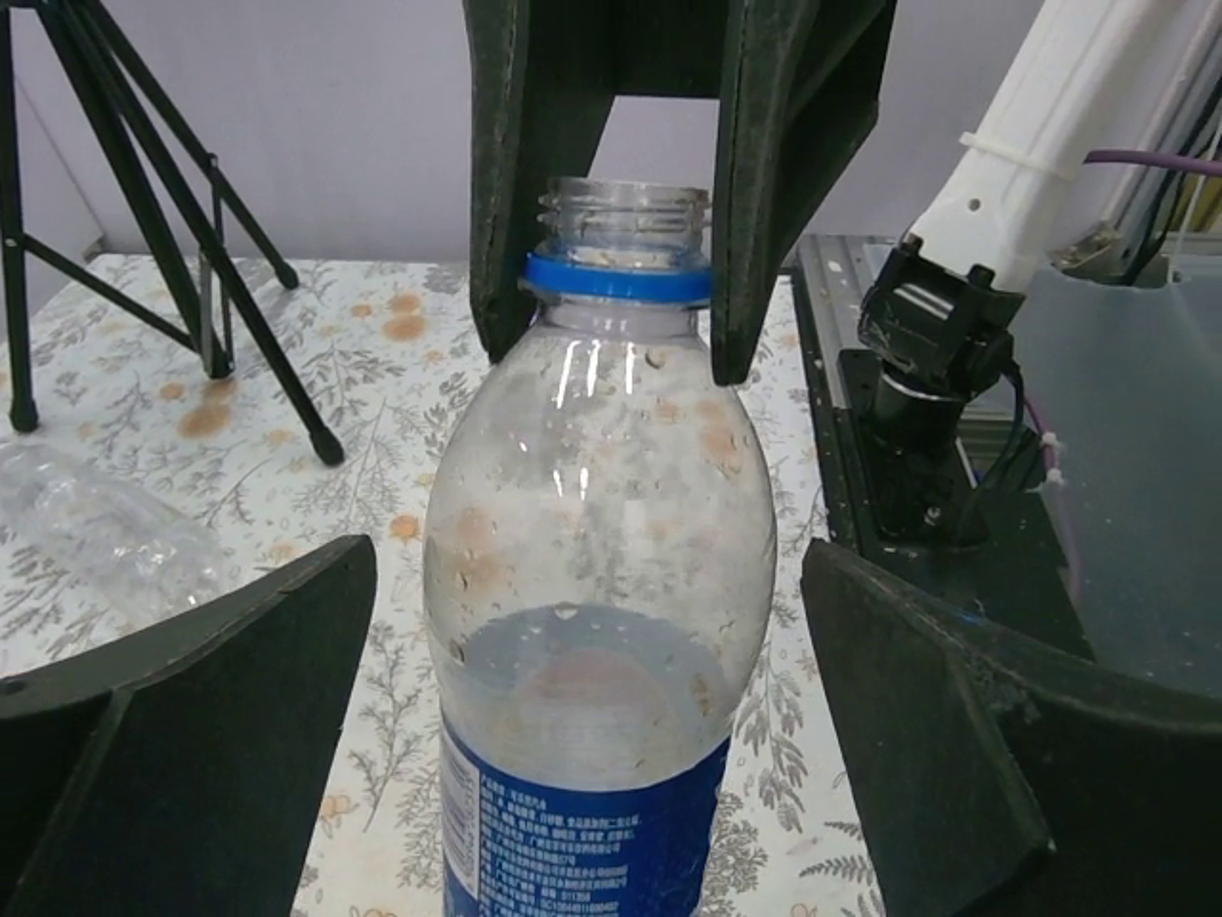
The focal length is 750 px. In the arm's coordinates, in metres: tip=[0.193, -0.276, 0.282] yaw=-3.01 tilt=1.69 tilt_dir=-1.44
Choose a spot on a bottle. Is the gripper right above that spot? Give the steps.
Bottle: at (600, 526)
Where the gripper would land: (589, 556)
Gap right in the picture ≈ 0.003 m
Gap up in the picture ≈ -0.024 m, ignoring height (the point only appears above the landing spot because of the viewpoint)
Picture right, in the arm's axes = (cos(yaw), sin(yaw)) = (cos(-3.01), sin(-3.01)) = (-0.991, -0.131)
Picture up, in the arm's axes = (-sin(yaw), cos(yaw)) = (0.131, -0.991)
Move = gap right * picture right + gap up * picture up = 0.003 * (-0.991, -0.131) + (-0.024) * (0.131, -0.991) = (-0.006, 0.023) m
Target = tip + move = (0.193, -0.276) + (-0.006, 0.023) = (0.187, -0.253) m
Length of the move = sqrt((-0.006)^2 + 0.023^2) = 0.024 m
Lined up (within 0.02 m)? 0.024 >= 0.02, so no
